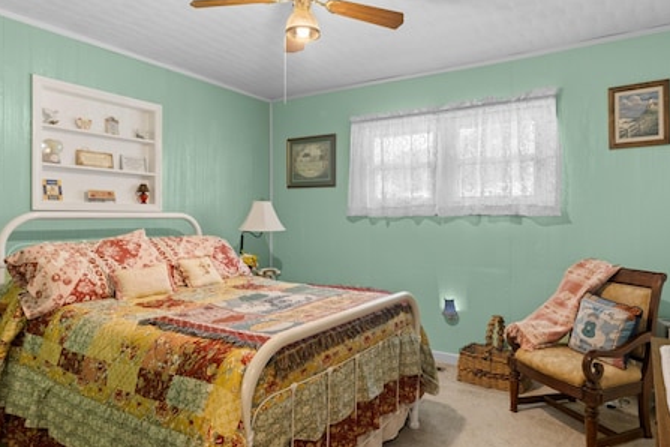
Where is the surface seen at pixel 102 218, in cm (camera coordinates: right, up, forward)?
(-189, 4, 372)

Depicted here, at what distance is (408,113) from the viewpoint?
4378 mm

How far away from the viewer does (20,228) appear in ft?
10.8

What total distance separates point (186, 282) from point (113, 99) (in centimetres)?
169

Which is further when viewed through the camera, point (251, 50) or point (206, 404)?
point (251, 50)

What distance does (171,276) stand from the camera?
3.40 m

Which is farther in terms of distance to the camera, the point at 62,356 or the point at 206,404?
the point at 62,356

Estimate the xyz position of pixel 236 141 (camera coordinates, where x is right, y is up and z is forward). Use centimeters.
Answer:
(-107, 90, 494)

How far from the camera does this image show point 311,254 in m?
5.07

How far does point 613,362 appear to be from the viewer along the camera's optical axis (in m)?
2.66

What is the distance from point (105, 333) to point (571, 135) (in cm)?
360

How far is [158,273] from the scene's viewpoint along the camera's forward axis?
3.12 metres

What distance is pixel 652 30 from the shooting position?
3.28 metres

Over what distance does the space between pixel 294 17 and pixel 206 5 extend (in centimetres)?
46

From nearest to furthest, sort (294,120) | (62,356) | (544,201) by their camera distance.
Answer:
(62,356), (544,201), (294,120)

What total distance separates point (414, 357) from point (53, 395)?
197cm

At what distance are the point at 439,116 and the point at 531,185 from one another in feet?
3.53

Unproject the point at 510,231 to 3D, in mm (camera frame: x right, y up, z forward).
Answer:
(1556, -72, 3892)

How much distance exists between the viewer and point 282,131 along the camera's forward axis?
531 centimetres

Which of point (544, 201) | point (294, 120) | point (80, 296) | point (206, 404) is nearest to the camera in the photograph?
point (206, 404)

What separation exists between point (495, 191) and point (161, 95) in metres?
3.18

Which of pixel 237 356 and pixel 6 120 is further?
pixel 6 120

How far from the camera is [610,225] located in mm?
3475
